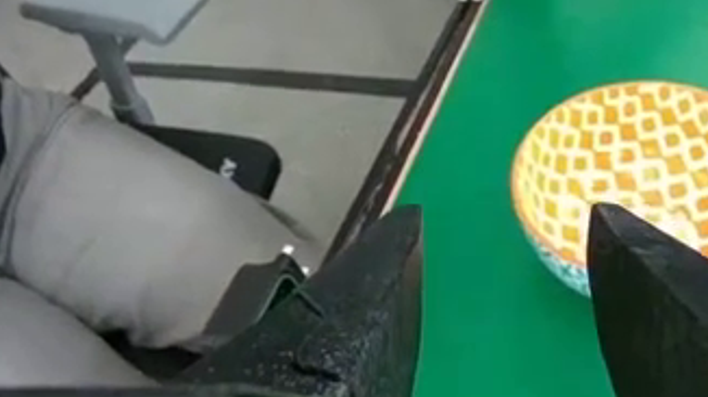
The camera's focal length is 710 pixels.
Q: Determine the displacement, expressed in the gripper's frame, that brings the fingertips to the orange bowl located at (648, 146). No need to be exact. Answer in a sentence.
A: You'd move 9 cm to the right, 8 cm down and 24 cm forward.
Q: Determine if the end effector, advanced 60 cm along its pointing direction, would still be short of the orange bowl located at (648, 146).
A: No
